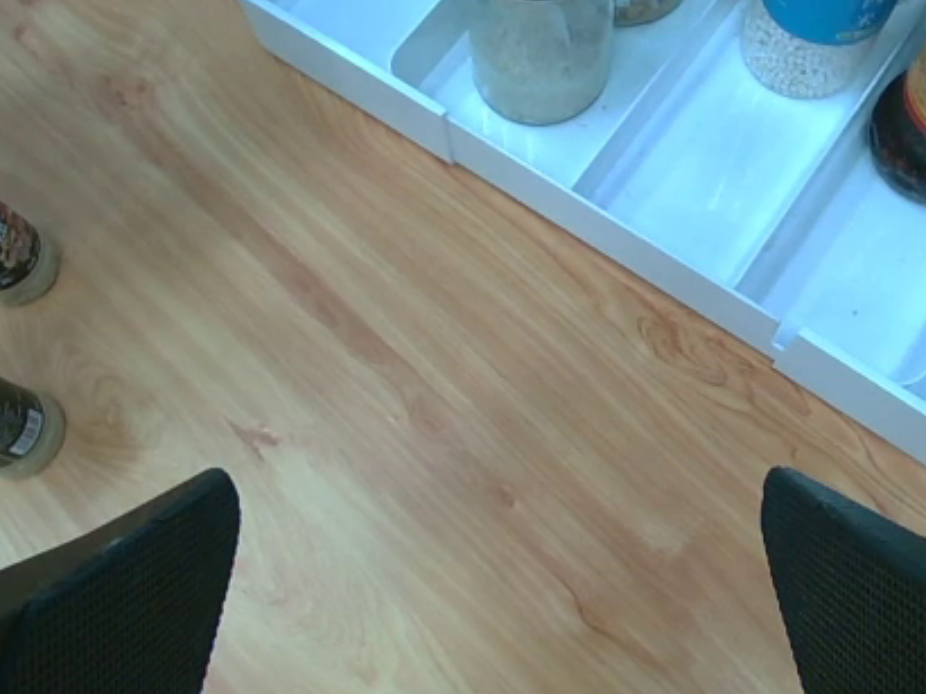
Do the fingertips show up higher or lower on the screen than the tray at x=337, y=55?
In the picture, the fingertips appear lower than the tray at x=337, y=55.

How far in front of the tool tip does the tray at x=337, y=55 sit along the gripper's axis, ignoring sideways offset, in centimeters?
27.8 centimeters or so.

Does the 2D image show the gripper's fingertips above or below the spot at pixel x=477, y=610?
In the 2D image, the gripper's fingertips are above the spot at pixel x=477, y=610.

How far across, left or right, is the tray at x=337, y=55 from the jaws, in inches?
For the tray at x=337, y=55: 2.9 inches left.

